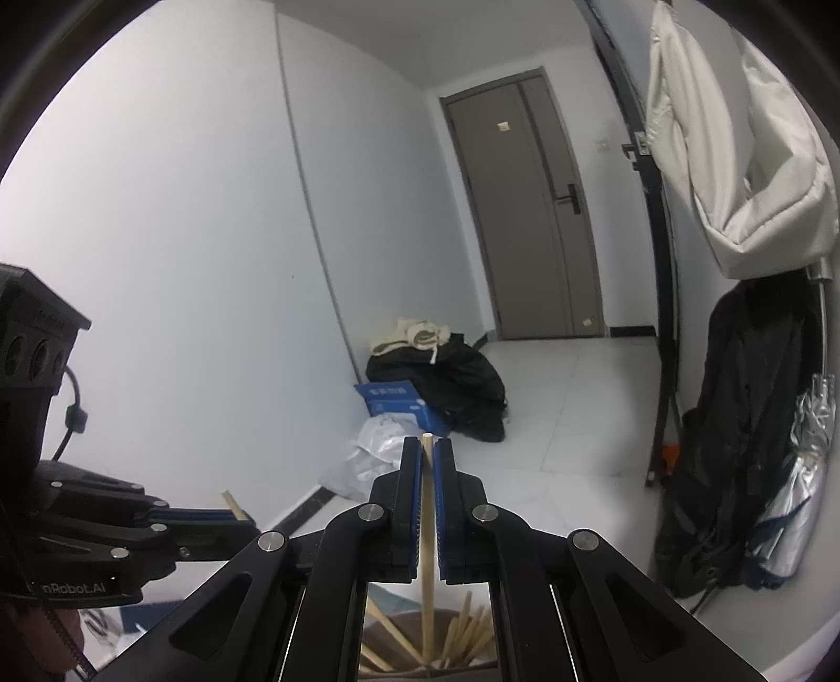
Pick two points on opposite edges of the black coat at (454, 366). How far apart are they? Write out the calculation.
Real size ≈ 28.5 cm
Endpoints: (431, 407), (468, 345)
Apparent size = √((468 - 431)² + (407 - 345)²) = 72 px
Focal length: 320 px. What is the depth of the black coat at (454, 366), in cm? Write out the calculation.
Distance from the camera = focal length · real size / apparent size = 320 · 28.5 / 72 = 126.7 cm
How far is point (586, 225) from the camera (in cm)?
185.9
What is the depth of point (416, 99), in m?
1.78
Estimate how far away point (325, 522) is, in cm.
105.6
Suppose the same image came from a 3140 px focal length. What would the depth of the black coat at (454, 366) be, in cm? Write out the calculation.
Distance from the camera = focal length · real size / apparent size = 3140 · 28.5 / 72 = 1242.9 cm
